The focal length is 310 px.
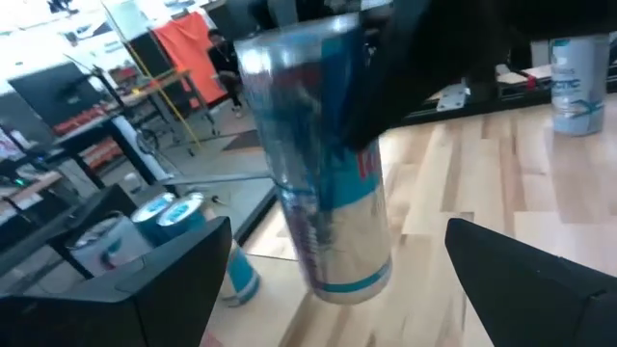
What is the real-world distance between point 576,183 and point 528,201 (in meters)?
0.06

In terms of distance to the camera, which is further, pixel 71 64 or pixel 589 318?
pixel 71 64

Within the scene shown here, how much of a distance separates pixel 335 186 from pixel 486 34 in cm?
8.5

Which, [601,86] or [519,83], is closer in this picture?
[601,86]

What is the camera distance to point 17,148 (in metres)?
2.65

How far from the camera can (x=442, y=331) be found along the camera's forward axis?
0.30 meters

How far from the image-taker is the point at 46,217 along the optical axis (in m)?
2.32

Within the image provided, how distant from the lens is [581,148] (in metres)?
0.42

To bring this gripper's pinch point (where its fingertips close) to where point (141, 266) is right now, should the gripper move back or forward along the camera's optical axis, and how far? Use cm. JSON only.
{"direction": "back", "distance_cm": 4.1}

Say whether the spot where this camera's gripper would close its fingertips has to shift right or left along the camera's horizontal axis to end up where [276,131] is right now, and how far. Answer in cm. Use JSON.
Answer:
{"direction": "left", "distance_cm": 2.4}

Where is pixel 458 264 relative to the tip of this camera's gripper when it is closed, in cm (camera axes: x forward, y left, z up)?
(-1.1, -3.7, -0.9)

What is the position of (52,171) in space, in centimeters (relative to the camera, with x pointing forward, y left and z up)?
(240.9, 201.7, 4.0)

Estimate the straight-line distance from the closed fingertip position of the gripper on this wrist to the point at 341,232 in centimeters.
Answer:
3.3

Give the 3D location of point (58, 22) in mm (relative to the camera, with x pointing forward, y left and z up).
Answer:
(4114, 3365, 2045)

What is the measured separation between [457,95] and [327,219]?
0.62 m

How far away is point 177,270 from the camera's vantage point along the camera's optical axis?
0.07 meters

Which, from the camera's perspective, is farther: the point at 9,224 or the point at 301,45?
the point at 9,224

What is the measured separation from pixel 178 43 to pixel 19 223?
3.56m

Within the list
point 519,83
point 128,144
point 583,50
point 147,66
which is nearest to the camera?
point 583,50

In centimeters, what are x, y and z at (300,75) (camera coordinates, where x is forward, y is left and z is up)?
(10.7, 0.4, 3.5)

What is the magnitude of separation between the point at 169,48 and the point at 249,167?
2973 mm

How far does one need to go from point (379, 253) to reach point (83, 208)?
2.61 meters

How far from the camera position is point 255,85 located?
0.380 feet

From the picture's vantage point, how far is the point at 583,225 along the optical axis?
0.33 m

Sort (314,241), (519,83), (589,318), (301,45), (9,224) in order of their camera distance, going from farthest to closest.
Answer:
1. (9,224)
2. (519,83)
3. (314,241)
4. (301,45)
5. (589,318)

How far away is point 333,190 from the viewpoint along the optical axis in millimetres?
131

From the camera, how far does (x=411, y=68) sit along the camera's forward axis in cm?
11.8
